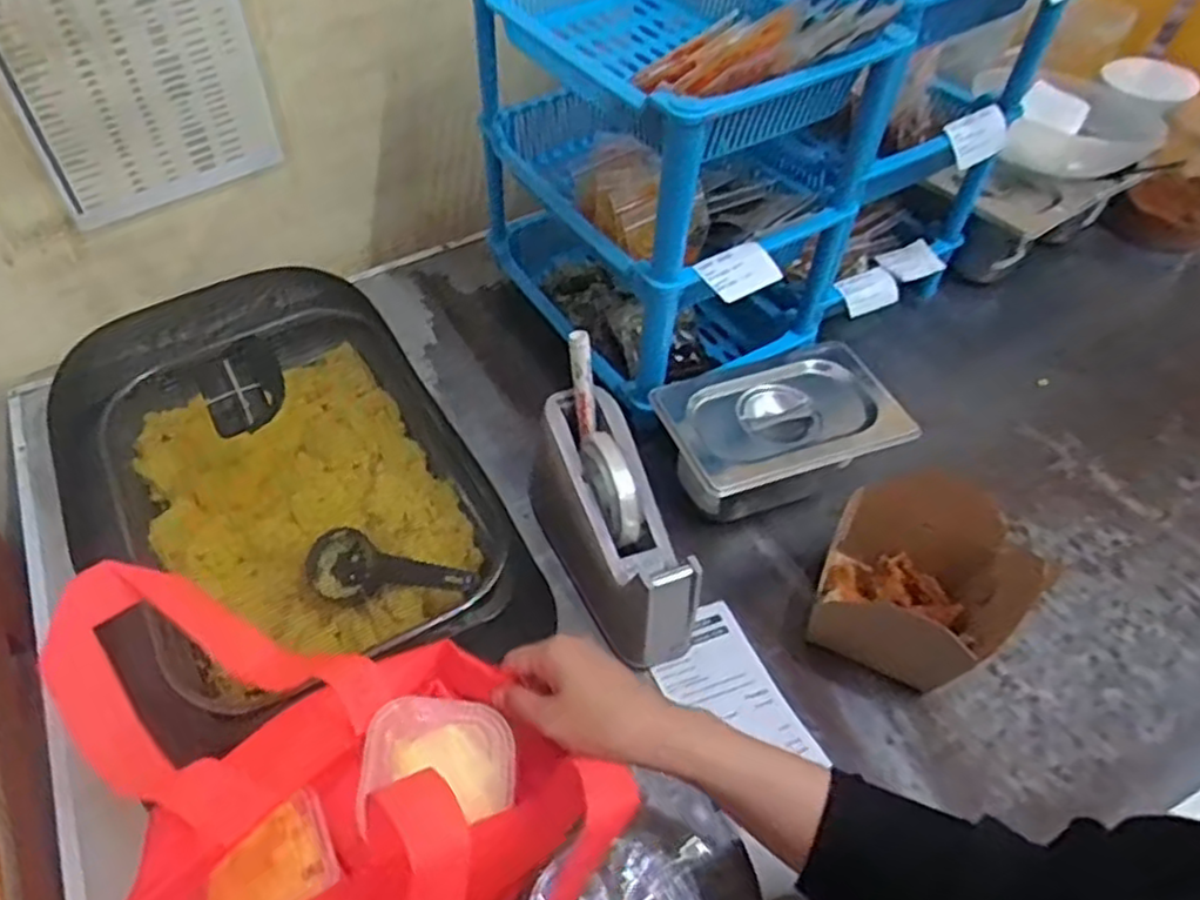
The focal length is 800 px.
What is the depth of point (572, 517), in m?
0.581
